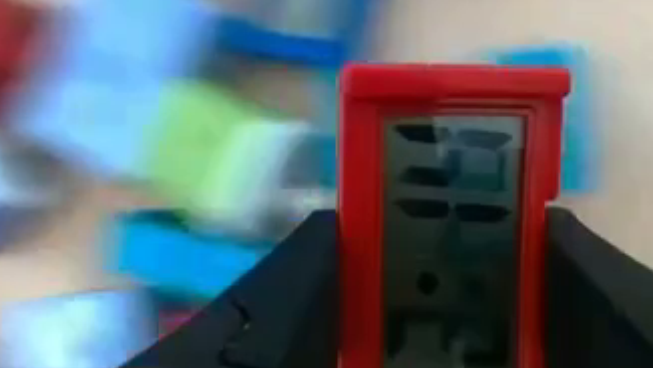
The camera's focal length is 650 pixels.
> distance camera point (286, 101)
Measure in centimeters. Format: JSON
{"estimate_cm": 19.0}
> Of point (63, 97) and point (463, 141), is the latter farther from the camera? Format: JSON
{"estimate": false}
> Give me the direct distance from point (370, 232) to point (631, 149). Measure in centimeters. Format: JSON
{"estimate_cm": 8.7}
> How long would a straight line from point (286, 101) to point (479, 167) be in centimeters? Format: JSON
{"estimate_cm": 10.3}
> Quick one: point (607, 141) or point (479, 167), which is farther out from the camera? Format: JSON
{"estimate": "point (607, 141)"}
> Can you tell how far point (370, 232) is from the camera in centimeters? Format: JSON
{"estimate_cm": 9.7}
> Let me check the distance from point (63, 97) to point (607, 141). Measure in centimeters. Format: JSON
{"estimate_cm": 15.0}
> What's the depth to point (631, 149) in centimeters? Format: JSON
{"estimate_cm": 15.1}
